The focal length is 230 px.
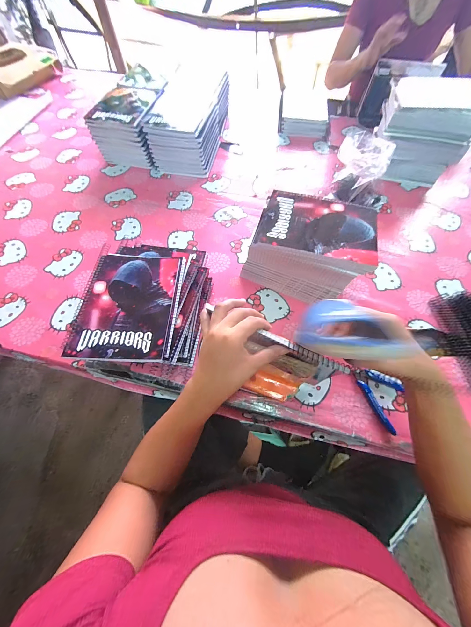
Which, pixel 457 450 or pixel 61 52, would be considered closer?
pixel 457 450

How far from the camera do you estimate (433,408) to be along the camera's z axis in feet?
0.889

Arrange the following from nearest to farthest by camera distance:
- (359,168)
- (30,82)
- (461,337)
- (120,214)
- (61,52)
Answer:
(461,337), (359,168), (120,214), (30,82), (61,52)

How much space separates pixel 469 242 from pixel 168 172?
0.859 metres

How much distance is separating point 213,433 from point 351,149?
0.755 metres

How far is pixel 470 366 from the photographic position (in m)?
0.425

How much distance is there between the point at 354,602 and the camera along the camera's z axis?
159 mm

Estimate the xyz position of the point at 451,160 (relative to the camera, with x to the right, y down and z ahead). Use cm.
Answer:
(58.5, -41.5, 62.0)

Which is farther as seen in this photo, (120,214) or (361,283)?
(120,214)

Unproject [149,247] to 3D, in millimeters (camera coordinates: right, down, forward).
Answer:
(-188, -145, 503)

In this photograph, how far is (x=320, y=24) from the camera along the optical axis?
3.775 ft

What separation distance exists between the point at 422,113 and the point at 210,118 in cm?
54.4

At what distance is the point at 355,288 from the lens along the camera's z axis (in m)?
0.512

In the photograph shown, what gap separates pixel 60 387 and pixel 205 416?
1.546 meters

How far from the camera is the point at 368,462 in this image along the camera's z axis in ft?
1.846

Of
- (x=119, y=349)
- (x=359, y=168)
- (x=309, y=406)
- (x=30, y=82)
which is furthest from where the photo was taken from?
(x=30, y=82)

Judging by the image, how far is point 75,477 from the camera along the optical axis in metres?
1.199

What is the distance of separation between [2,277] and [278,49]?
173.7cm

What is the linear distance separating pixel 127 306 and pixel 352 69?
1.283 m

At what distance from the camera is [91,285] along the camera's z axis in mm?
400

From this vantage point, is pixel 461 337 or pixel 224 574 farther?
pixel 461 337

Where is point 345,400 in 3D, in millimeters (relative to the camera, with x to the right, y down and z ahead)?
(194, 154, 404)

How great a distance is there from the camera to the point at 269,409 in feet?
1.309
